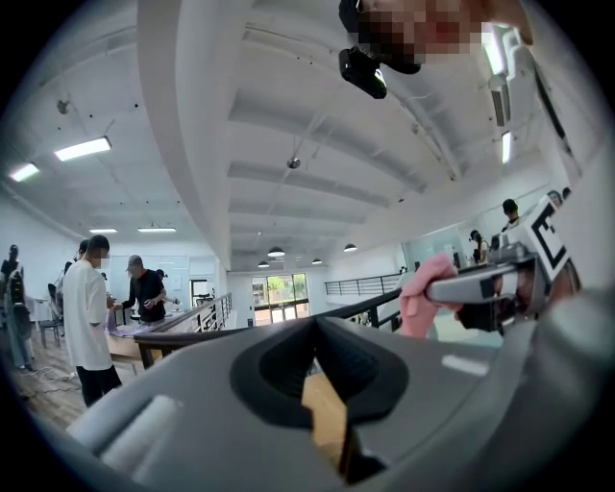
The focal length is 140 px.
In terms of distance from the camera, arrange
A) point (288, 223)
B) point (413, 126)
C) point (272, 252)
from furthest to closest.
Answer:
point (288, 223)
point (272, 252)
point (413, 126)

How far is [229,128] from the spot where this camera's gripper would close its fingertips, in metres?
3.100

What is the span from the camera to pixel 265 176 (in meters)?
3.331

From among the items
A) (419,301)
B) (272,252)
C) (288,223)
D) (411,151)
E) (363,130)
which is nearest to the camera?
(419,301)

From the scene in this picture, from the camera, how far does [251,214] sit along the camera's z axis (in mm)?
4768

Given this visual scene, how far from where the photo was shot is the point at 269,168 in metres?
3.230

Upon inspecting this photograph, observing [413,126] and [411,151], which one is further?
[411,151]

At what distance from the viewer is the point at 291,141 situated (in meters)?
2.534

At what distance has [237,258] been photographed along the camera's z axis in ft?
23.379

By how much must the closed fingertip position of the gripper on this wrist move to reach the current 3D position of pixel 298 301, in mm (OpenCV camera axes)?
(-715, 2833, 7161)

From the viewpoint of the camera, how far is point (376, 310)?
1195 millimetres

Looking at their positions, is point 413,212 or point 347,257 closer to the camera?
point 413,212

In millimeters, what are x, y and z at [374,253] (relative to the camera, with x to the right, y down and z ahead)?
(2858, 333, 6362)

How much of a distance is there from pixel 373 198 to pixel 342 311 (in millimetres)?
5131

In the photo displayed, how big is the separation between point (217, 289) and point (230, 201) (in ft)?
9.912

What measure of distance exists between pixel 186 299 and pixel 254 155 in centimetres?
483.2

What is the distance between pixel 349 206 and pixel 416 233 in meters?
2.800

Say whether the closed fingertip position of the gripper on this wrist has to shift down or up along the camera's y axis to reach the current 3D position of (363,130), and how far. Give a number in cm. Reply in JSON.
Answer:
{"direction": "up", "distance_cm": 233.3}

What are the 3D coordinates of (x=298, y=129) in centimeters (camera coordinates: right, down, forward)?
(-23.6, -203.0, 211.8)

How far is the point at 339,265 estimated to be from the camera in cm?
751.8

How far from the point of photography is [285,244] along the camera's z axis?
7338 millimetres

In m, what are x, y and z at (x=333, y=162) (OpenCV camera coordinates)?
(0.544, -2.064, 3.294)

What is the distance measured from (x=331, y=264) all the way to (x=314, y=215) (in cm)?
340.2

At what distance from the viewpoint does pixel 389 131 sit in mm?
2283

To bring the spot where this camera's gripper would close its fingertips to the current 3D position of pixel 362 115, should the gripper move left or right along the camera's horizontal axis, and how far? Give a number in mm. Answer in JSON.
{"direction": "right", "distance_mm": 897}

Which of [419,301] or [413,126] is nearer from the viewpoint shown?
[419,301]

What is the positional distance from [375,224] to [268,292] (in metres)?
6.106
